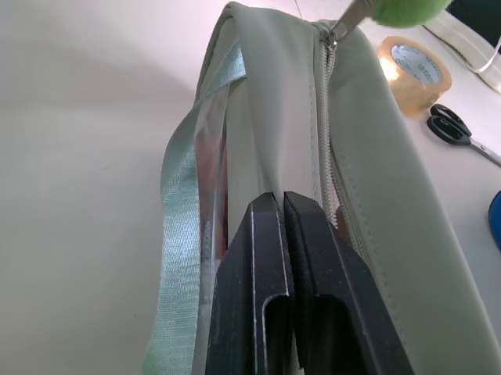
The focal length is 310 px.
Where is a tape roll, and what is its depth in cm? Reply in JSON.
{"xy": [418, 77], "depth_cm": 40.9}
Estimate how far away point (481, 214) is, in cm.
34.9
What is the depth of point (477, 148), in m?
0.414
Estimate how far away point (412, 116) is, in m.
0.412
